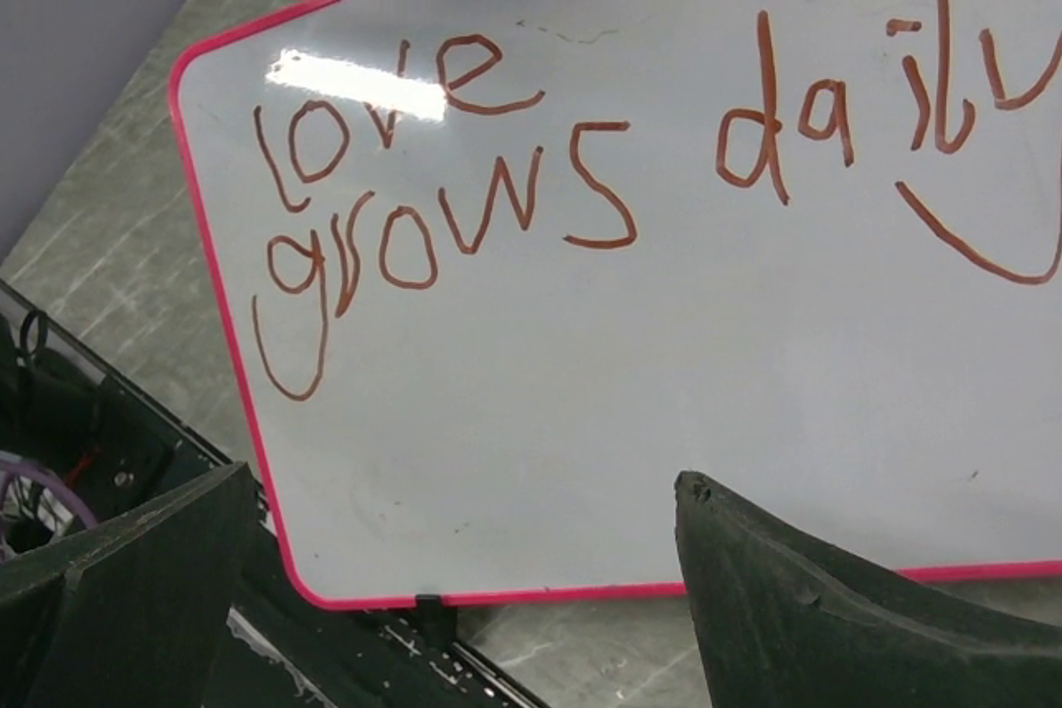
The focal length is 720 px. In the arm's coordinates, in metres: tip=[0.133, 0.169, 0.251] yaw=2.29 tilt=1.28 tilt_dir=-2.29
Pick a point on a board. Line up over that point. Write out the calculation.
Board: at (744, 240)
Going straight down, the gripper lands at: (676, 595)
Offset right in the picture ≈ 0.060 m
Offset up in the picture ≈ 0.127 m
Picture right, in the arm's axes = (cos(yaw), sin(yaw)) = (cos(2.29), sin(2.29)) = (-0.659, 0.752)
Picture up, in the arm's axes = (-sin(yaw), cos(yaw)) = (-0.752, -0.659)
Move = offset right * picture right + offset up * picture up = 0.060 * (-0.659, 0.752) + 0.127 * (-0.752, -0.659) = (-0.135, -0.039) m
Goal = tip + move = (0.133, 0.169) + (-0.135, -0.039) = (-0.002, 0.130) m
Length of the move = sqrt((-0.135)^2 + (-0.039)^2) = 0.141 m
Lined up to begin with (within 0.02 m)? 0.141 >= 0.02, so no
